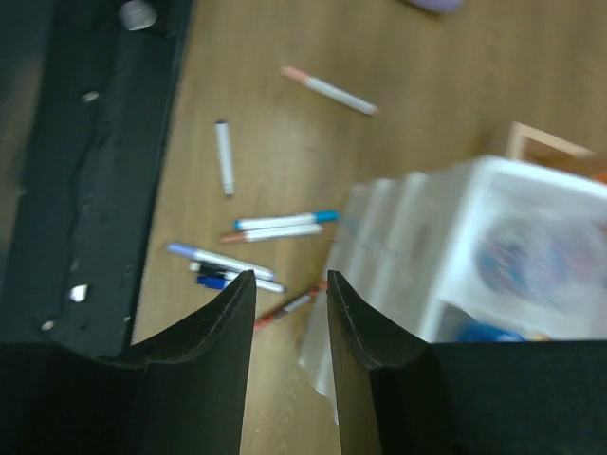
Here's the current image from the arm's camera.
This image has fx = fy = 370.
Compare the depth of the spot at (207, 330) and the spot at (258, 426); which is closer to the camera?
The spot at (207, 330).
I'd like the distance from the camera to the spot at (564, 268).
25cm.
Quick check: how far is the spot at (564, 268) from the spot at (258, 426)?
37cm.
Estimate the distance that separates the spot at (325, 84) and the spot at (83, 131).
27cm.
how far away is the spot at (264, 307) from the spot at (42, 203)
26cm.
